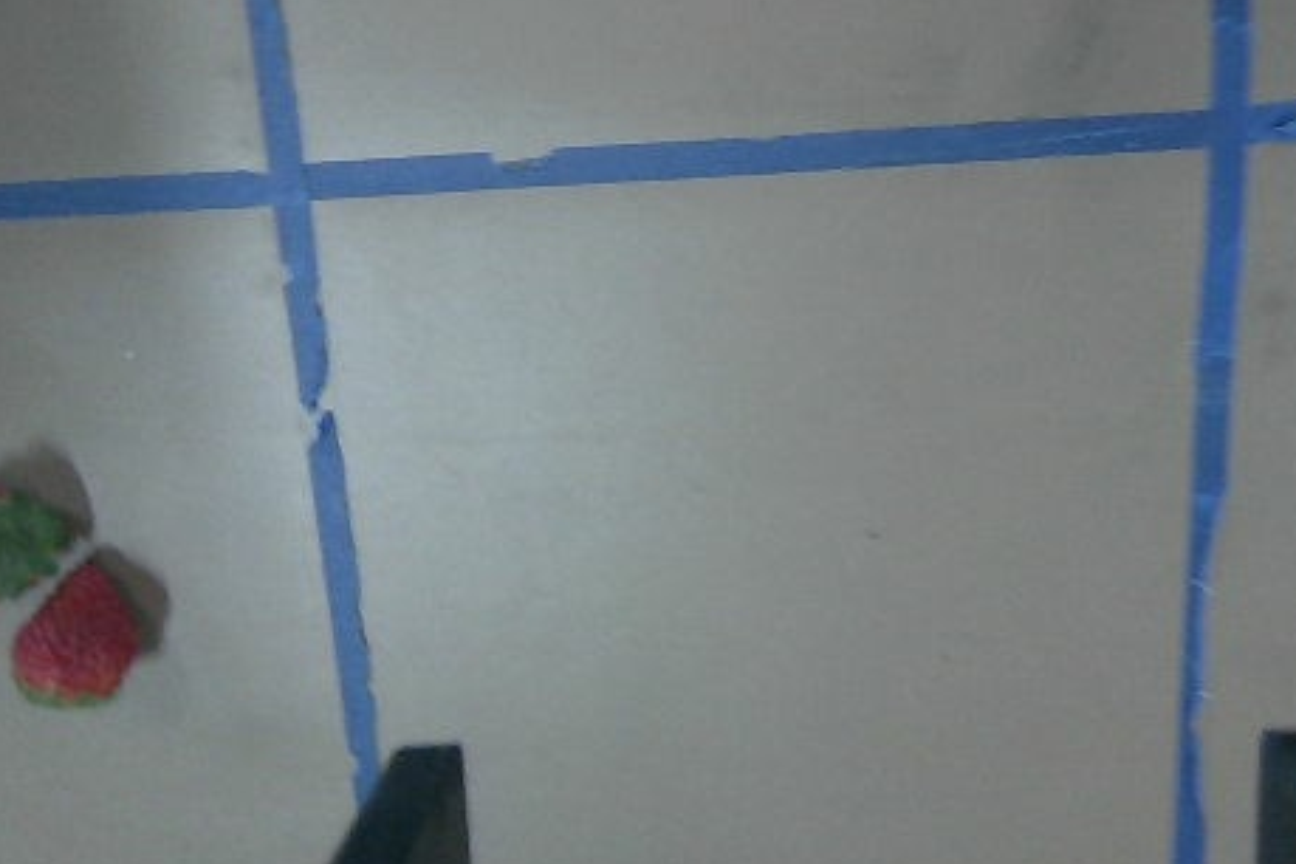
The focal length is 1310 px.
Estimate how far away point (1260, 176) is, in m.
0.340
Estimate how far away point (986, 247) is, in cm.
34.7
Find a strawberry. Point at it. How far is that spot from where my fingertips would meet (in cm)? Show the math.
Where the fingertips would meet: pixel (855, 769), depth ≈ 16.0 cm
Strawberry: pixel (77, 648), depth ≈ 35.7 cm
Ahead = object depth − fingertip depth = 35.7 − 16.0 = 19.7 cm
Right of the fingertips ≈ -19.7 cm
Down from the fingertips ≈ 3.8 cm
Total distance = √(ahead² + right² + down²) = √(19.7² + (-19.7)² + 3.8²) = 28.1 cm
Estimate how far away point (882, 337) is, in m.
0.354
